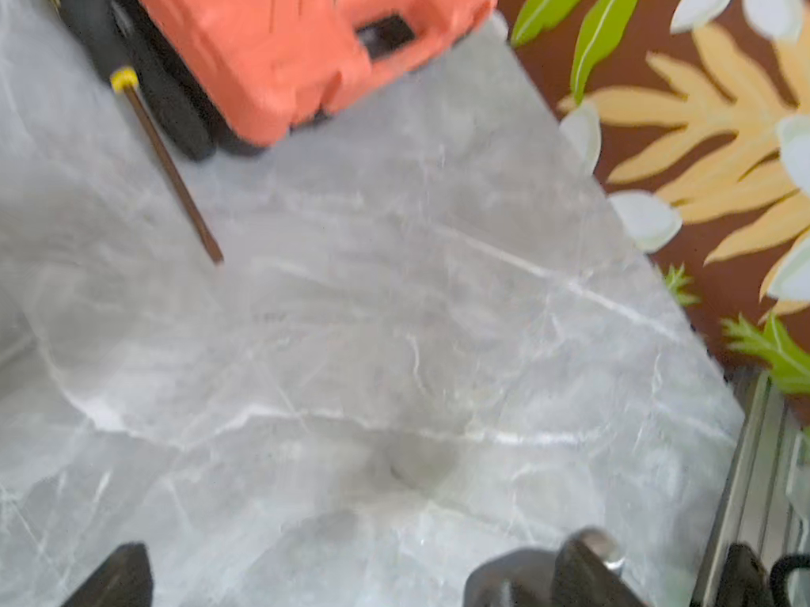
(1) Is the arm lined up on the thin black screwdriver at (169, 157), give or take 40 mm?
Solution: no
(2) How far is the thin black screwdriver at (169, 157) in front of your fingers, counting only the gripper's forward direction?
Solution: 8.3 in
